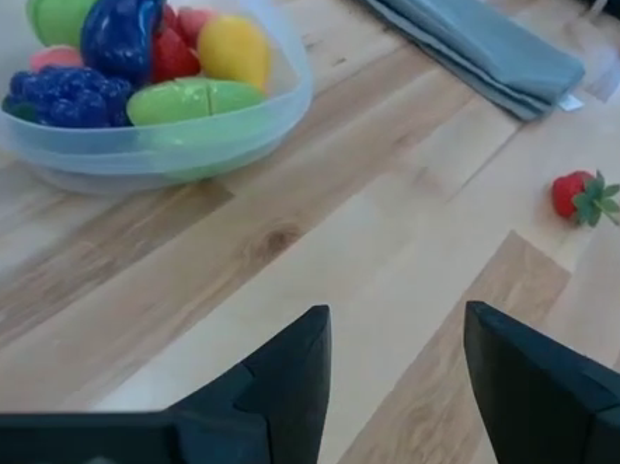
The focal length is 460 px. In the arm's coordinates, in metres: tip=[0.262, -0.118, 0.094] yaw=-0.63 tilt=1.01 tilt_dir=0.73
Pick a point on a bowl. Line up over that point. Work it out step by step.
Bowl: at (119, 160)
Spot straight below the gripper: (300, 430)
Gap right in the image ≈ -0.095 m
Gap up in the image ≈ 0.096 m
Image right, in the arm's axes = (cos(yaw), sin(yaw)) = (cos(-0.63), sin(-0.63)) = (0.808, -0.589)
Image up, in the arm's axes = (-sin(yaw), cos(yaw)) = (0.589, 0.808)
Move = gap right × image right + gap up × image up = -0.095 × (0.808, -0.589) + 0.096 × (0.589, 0.808) = (-0.020, 0.134) m
New position = tip + move = (0.262, -0.118) + (-0.020, 0.134) = (0.242, 0.016) m
Length of the move = √((-0.020)² + 0.134²) = 0.135 m
Already lined up (within 0.02 m)? 0.135 ≥ 0.02, so no
